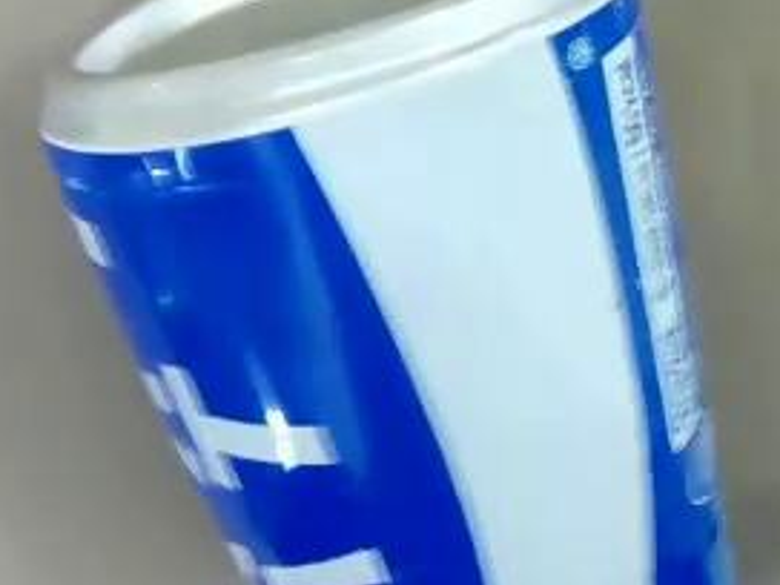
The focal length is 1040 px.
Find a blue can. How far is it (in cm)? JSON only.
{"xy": [422, 391], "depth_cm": 8.0}
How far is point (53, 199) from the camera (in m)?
0.098
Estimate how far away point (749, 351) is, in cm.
12.8
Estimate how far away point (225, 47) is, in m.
0.084
